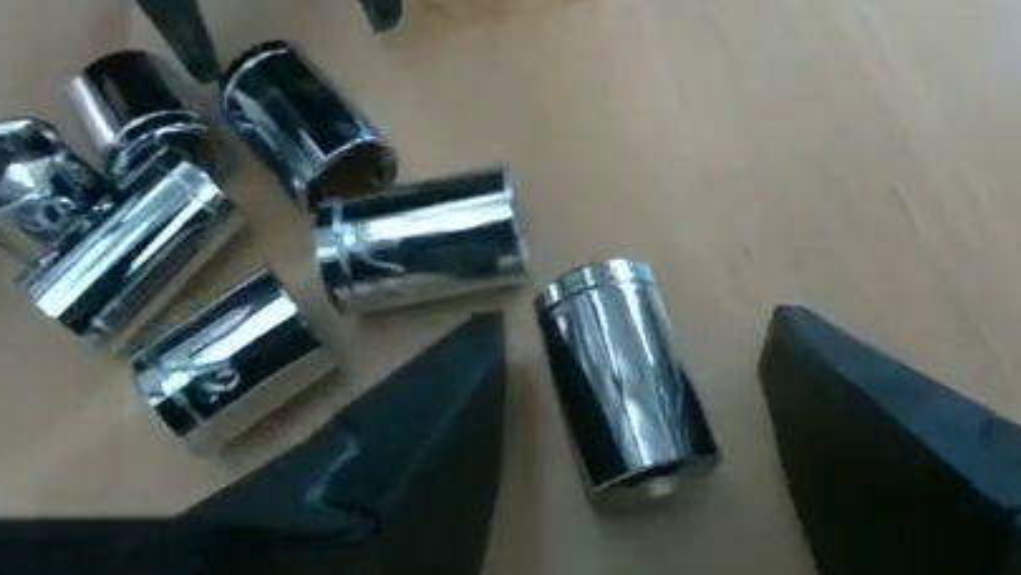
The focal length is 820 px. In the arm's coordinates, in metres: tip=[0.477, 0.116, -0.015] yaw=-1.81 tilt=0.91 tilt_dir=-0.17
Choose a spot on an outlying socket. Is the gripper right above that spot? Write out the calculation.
Outlying socket: pixel (626, 379)
Spot straight below the gripper: (667, 343)
Gap right in the image ≈ -0.005 m
Gap up in the image ≈ -0.008 m
Image right, in the arm's axes = (cos(yaw), sin(yaw)) = (cos(-1.81), sin(-1.81)) = (-0.237, -0.972)
Image up, in the arm's axes = (-sin(yaw), cos(yaw)) = (0.972, -0.237)
Move = gap right · image right + gap up · image up = -0.005 · (-0.237, -0.972) + (-0.008) · (0.972, -0.237) = (-0.007, 0.007) m
Goal = tip + move = (0.477, 0.116) + (-0.007, 0.007) = (0.470, 0.123) m
Distance to move = √((-0.007)² + 0.007²) = 0.010 m
Lined up (within 0.02 m)? 0.010 < 0.02, so yes
